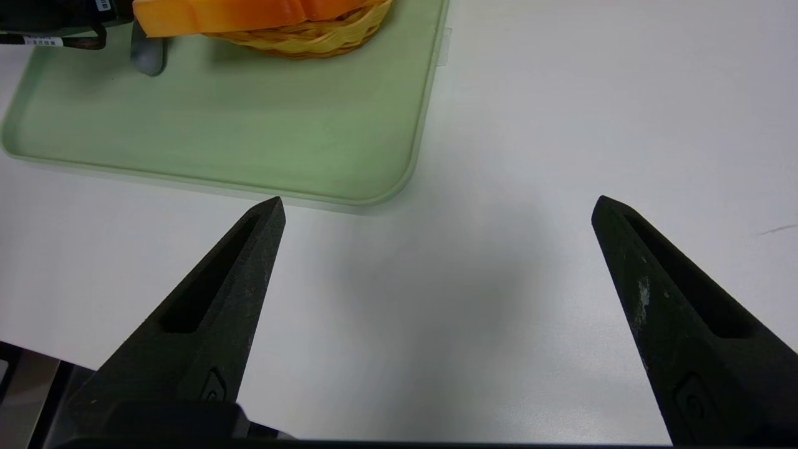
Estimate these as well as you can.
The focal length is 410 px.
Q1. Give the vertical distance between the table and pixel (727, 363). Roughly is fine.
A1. It's 0.16 meters up.

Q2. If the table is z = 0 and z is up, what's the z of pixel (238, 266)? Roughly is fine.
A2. Its height is 0.16 meters.

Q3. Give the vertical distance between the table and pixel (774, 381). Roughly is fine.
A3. It's 0.17 meters up.

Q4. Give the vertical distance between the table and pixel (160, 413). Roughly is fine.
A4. It's 0.19 meters up.

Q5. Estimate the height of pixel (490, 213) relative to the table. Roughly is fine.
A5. Its height is 0.00 meters.

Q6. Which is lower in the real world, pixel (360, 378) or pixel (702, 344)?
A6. Pixel (360, 378) is lower.

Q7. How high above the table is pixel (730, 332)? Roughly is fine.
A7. Its height is 0.15 meters.

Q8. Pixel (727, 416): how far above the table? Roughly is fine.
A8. Its height is 0.16 meters.

